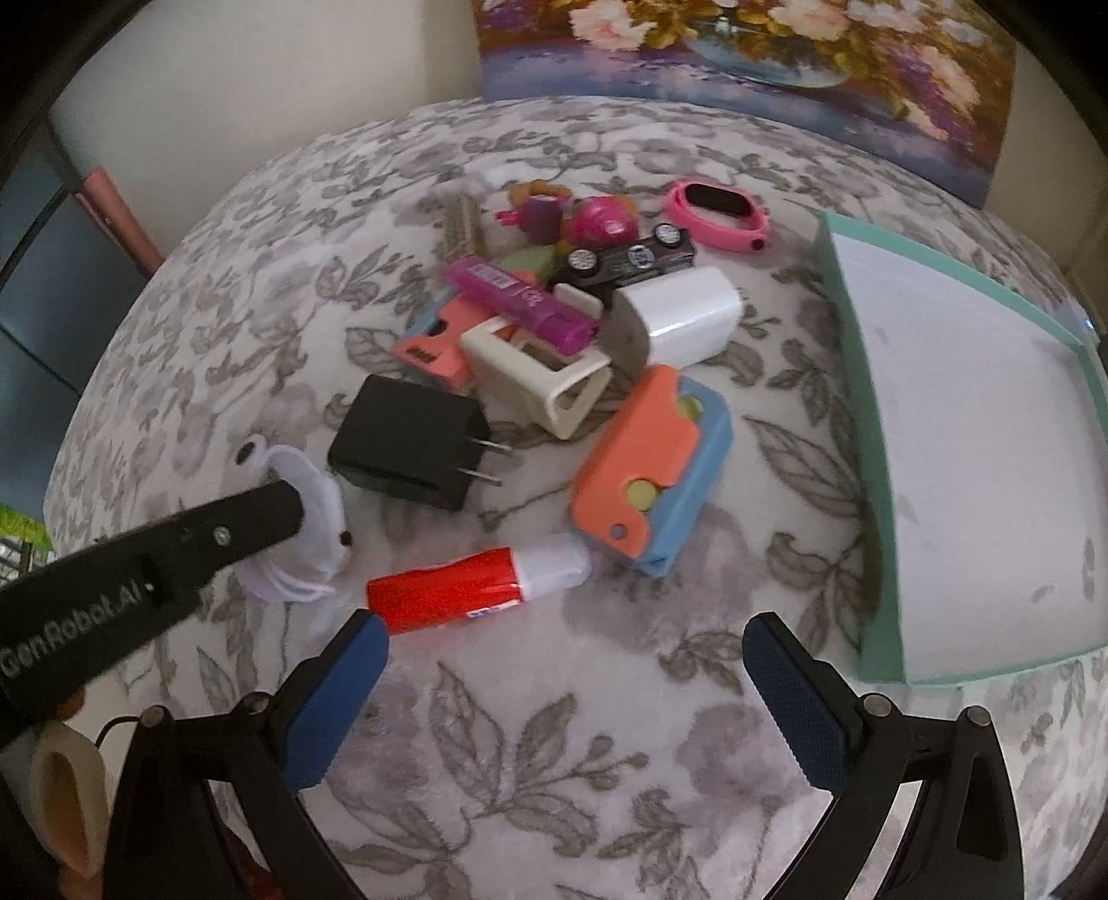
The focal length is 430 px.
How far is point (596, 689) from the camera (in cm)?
13.2
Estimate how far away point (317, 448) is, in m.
0.182
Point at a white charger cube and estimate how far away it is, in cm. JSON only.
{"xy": [679, 319], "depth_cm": 13.6}
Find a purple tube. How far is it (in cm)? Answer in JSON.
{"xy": [520, 295], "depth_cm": 15.5}
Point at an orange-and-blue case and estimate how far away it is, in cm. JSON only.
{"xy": [651, 471], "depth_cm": 13.6}
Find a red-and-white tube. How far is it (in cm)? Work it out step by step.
Pixel: (471, 586)
Opposite edges: (472, 555), (487, 613)
Apparent span = √((487 − 472)² + (613 − 555)²) = 60 px
Real span ≈ 1.9 cm
Distance from the camera = focal length × real span / apparent span = 430 × 1.9 / 60 = 13.6 cm
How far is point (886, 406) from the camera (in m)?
0.151
